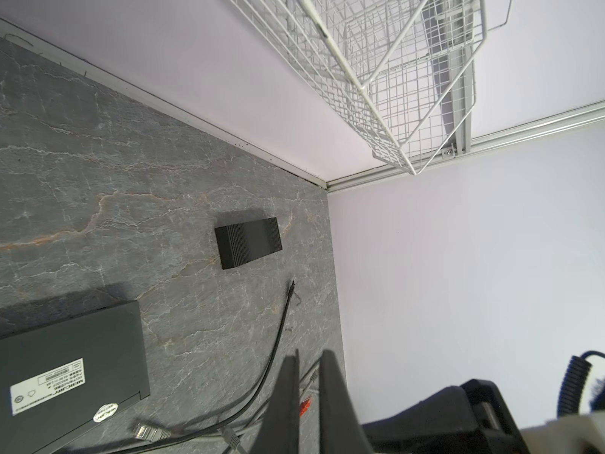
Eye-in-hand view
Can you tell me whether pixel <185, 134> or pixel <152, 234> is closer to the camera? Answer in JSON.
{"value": "pixel <152, 234>"}

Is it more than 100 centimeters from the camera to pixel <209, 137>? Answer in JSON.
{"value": false}

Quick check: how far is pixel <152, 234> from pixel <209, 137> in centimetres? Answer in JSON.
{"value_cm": 19.1}

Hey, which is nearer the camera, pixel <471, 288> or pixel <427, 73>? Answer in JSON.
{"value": "pixel <427, 73>"}

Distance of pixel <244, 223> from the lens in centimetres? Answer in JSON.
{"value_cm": 44.9}

